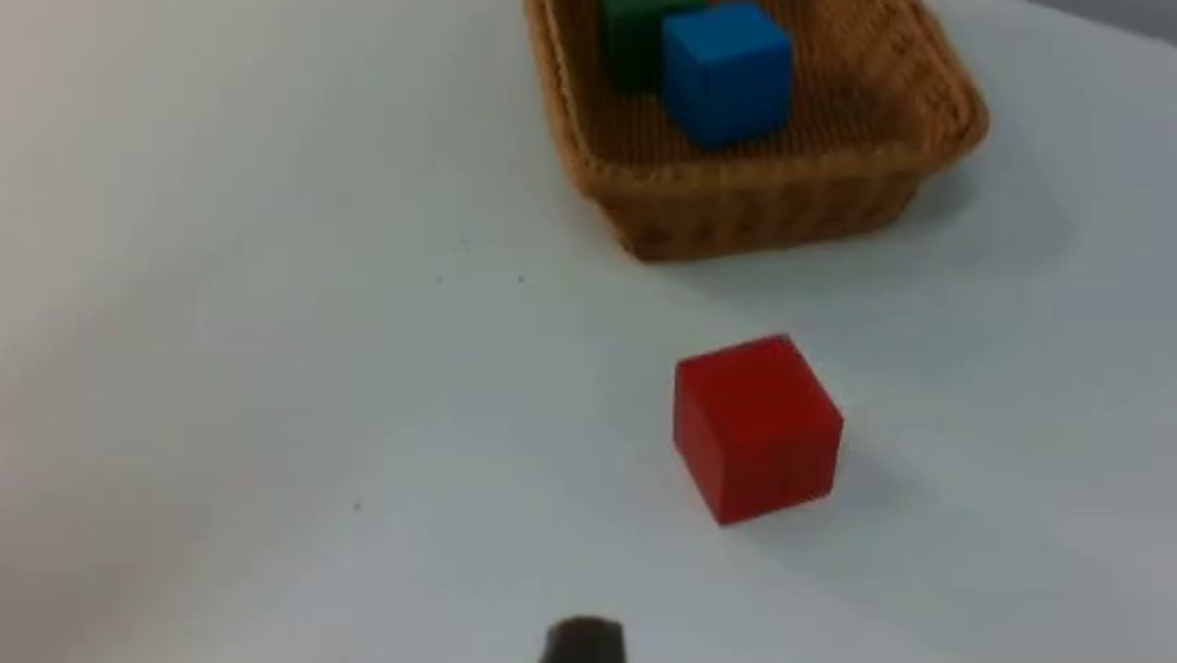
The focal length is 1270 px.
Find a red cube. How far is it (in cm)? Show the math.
Pixel: (759, 426)
Edge pixels: (734, 347), (781, 507)
Span in the image = √((781 − 734)² + (507 − 347)²) = 167 px
Actual span ≈ 6.6 cm
Depth = focal length × actual span ÷ span in the image = 1270 × 6.6 ÷ 167 = 50.2 cm
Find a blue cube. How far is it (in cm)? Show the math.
Pixel: (725, 55)
Edge pixels: (712, 8), (742, 138)
Span in the image = √((742 − 712)² + (138 − 8)²) = 133 px
Actual span ≈ 6.7 cm
Depth = focal length × actual span ÷ span in the image = 1270 × 6.7 ÷ 133 = 64.0 cm
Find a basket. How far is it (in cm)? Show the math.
Pixel: (888, 111)
Edge pixels: (541, 89), (930, 14)
Span in the image = √((930 − 541)² + (89 − 14)²) = 396 px
Actual span ≈ 19.8 cm
Depth = focal length × actual span ÷ span in the image = 1270 × 19.8 ÷ 396 = 63.5 cm
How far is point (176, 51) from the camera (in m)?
0.75
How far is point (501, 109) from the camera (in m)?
0.70
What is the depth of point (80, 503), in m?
0.52
